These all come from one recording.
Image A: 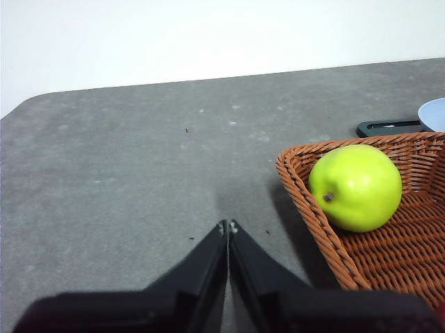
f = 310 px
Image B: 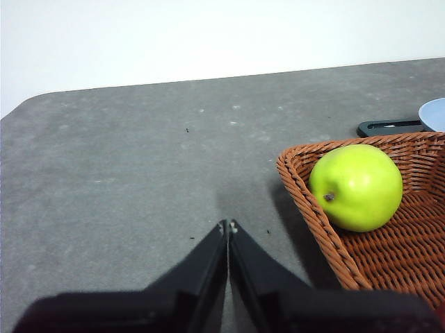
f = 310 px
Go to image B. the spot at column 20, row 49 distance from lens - 65.1 centimeters
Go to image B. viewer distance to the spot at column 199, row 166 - 41.4 centimeters
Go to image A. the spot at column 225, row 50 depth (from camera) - 72.0 centimeters
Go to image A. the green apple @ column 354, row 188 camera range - 24.1 centimeters
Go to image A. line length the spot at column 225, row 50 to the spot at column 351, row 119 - 34.6 centimeters
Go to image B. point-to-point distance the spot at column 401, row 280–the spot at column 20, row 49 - 76.8 centimeters
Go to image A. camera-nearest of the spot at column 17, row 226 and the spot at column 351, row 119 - the spot at column 17, row 226
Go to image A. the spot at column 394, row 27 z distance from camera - 75.3 centimeters
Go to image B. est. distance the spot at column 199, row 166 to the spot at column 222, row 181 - 4.8 centimeters
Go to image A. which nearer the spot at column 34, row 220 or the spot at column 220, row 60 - the spot at column 34, row 220
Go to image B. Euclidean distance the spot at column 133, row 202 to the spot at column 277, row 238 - 16.6 centimeters
